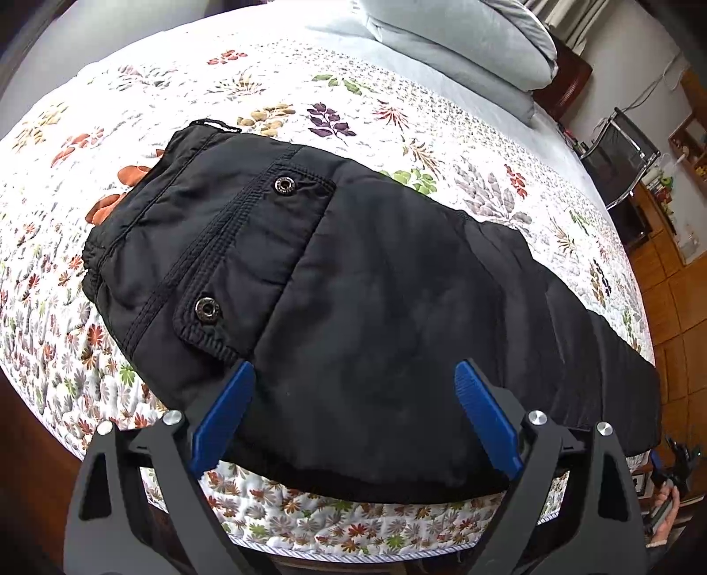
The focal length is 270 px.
Question: Locate the floral quilt and estimate the distance from the camera (inches). If something is missing from the image, reply unknown.
Answer: (309, 89), 13.6 in

Question: Please report the distance between the lens and the spot at (187, 169). Measure in inches.
Answer: Approx. 5.7 in.

Question: need distance the spot at (171, 113) to the spot at (543, 315)
Measure in inches.
Answer: Approx. 18.3 in.

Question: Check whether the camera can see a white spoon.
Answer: No.

